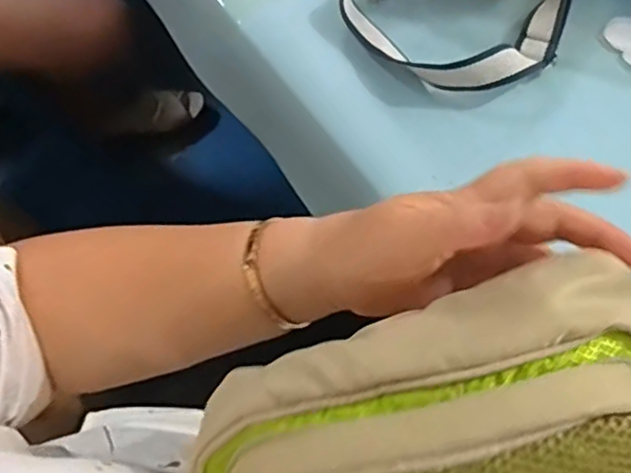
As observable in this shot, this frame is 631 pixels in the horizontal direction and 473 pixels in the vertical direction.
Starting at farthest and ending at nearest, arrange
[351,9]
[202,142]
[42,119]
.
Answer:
1. [202,142]
2. [42,119]
3. [351,9]

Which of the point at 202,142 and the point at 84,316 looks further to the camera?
the point at 202,142

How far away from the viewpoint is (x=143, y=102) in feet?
4.167

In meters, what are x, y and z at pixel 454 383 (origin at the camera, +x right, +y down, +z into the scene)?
(0.054, 0.055, 0.236)

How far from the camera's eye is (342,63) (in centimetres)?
57.3

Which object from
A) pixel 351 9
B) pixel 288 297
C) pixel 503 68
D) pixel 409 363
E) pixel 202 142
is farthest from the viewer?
pixel 202 142

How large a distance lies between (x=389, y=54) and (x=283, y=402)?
0.345 meters

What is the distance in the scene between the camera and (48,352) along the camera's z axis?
374mm

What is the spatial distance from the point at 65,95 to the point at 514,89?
937 mm

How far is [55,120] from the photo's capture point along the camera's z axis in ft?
3.965

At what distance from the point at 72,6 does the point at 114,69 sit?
311mm

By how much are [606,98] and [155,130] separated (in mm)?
1004

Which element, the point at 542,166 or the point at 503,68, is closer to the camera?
the point at 542,166

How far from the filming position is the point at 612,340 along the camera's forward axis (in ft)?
0.769

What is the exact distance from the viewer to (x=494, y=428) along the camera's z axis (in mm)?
218

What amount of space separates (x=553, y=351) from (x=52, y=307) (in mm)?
268

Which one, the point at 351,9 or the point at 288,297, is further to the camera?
the point at 351,9

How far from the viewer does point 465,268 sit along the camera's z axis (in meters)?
0.304

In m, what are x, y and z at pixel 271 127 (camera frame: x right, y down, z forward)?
(-0.041, -0.108, 0.605)

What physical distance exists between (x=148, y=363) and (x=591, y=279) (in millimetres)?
260

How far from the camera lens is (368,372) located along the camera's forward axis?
9.96 inches

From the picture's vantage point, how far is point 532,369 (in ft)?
0.756

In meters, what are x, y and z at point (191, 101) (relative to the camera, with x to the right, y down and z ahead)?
(-0.257, -0.291, 1.336)
